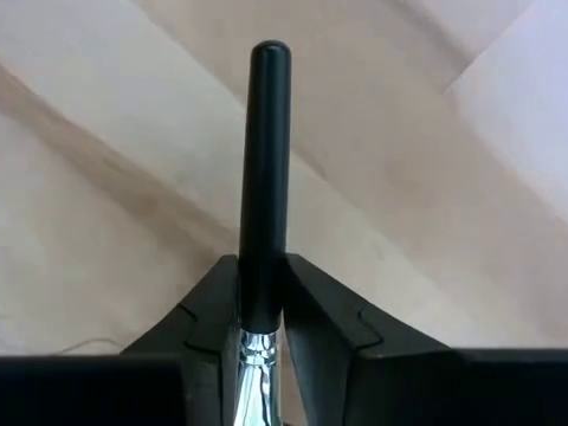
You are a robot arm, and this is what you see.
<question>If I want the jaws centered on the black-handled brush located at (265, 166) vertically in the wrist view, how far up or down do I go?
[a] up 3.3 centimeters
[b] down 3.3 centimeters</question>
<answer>a</answer>
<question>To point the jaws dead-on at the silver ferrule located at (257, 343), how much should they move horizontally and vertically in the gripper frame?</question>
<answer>Left 0.4 centimeters, down 1.3 centimeters.</answer>
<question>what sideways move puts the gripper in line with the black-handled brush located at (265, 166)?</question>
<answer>Left 0.2 centimeters.</answer>
